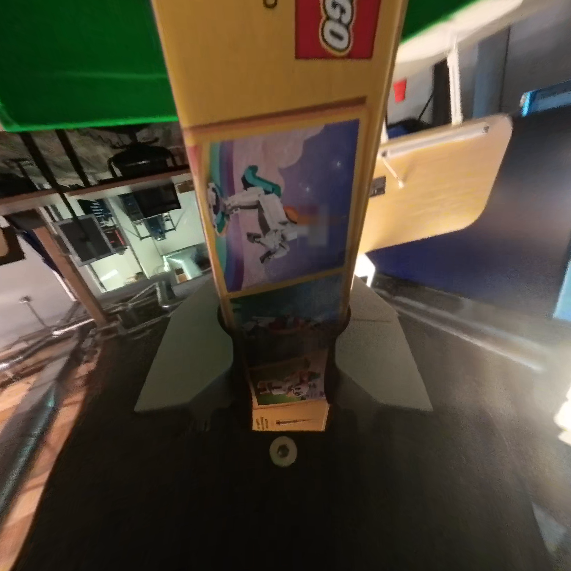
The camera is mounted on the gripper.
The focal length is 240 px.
Say the depth of point [433, 131]. A rough figure will do. Don't use digits.
Forty-four centimetres
Depth-wise, point [331, 371] or point [551, 474]: which comes first?
Point [331, 371]
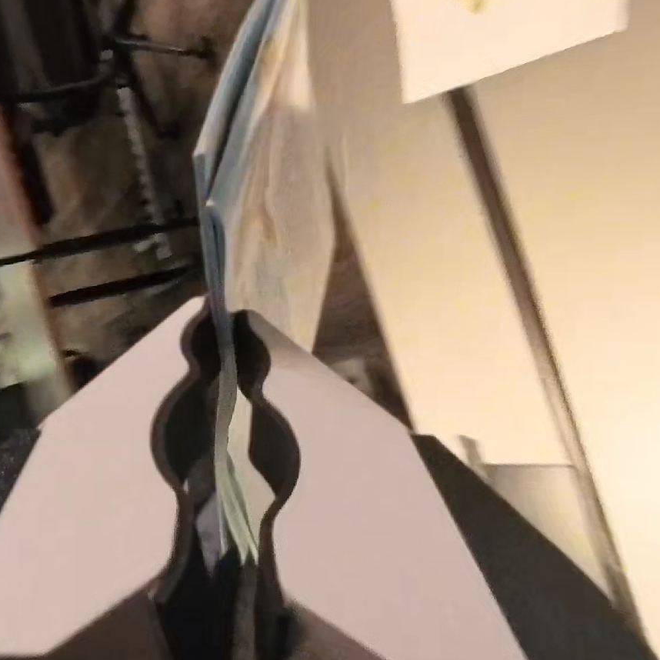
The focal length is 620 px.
Say the depth of point [125, 257]. A rough figure will do. Don't use digits.
Three hundred fourteen centimetres
Depth-wise, point [420, 431] or point [288, 449]: which comes first?
Point [288, 449]
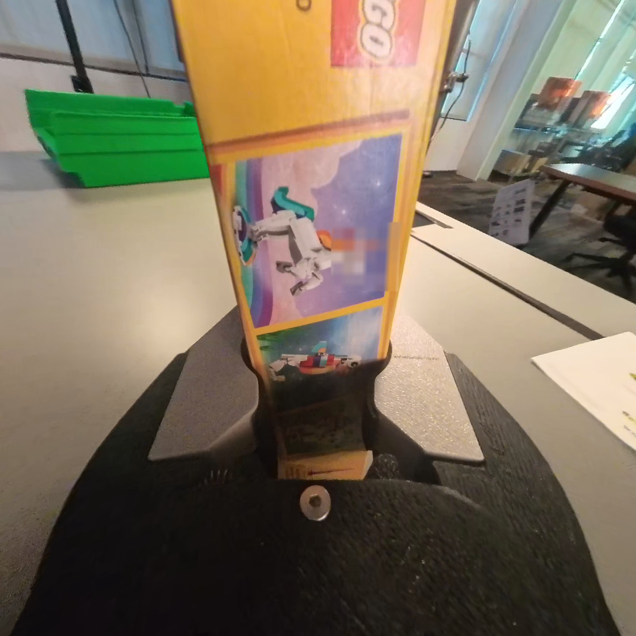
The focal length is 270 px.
Say the depth of point [598, 61]. A rough figure will do. Don't use digits.
Four hundred twenty-eight centimetres
Depth-wise, point [1, 135] or point [47, 319]: which comes first?
Point [47, 319]
